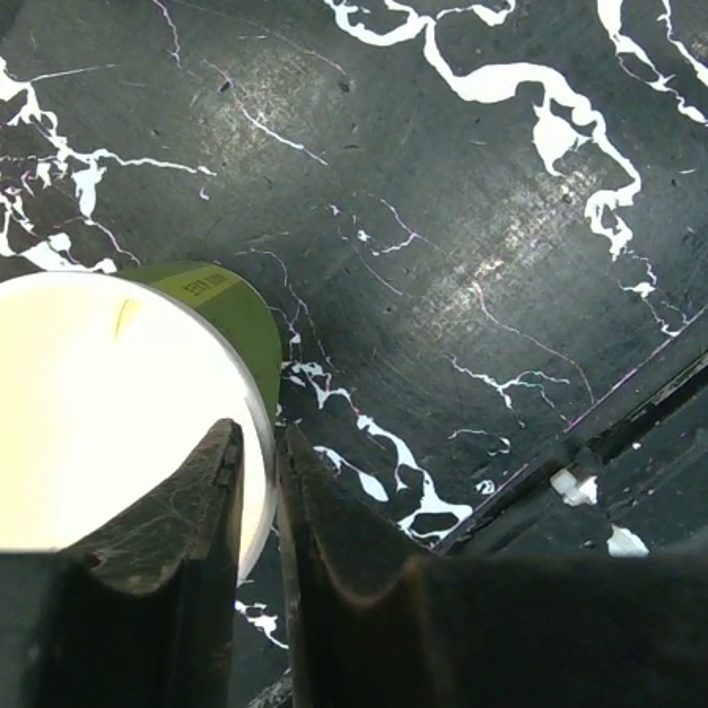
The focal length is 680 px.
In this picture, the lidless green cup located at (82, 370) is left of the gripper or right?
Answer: left
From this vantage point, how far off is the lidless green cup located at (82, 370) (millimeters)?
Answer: 196
